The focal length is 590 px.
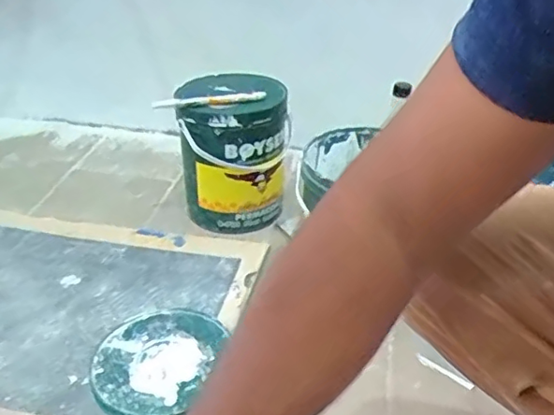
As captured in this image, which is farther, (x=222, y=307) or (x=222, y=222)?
(x=222, y=222)

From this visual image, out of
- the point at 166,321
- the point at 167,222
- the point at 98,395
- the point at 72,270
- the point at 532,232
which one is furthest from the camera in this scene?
the point at 167,222

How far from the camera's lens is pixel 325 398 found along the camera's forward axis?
0.342 m

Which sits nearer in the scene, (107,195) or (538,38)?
(538,38)

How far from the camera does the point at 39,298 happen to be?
2.702 ft

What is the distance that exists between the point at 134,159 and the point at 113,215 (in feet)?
0.598

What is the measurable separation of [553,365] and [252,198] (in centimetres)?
62.7

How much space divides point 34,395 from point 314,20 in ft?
2.527

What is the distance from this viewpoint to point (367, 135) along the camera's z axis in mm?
844

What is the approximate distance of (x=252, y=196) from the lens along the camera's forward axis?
3.063 ft

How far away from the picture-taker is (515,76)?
248 mm

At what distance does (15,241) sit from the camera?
924 millimetres

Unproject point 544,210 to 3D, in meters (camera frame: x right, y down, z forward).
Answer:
(0.173, 0.002, 0.381)

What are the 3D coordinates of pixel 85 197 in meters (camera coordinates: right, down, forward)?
(-0.336, -0.017, 1.045)

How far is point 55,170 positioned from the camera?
1.183m

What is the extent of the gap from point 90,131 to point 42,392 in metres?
0.683

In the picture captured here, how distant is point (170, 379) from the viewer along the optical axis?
2.283 feet

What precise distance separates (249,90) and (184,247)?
0.263 m

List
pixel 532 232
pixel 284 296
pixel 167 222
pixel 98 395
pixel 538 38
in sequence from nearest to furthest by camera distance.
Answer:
1. pixel 538 38
2. pixel 284 296
3. pixel 532 232
4. pixel 98 395
5. pixel 167 222

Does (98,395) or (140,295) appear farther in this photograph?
(140,295)

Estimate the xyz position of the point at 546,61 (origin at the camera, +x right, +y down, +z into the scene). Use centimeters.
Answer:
(11.0, -6.0, 24.0)

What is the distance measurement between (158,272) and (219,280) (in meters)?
0.094

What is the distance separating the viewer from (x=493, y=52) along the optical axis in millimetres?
253
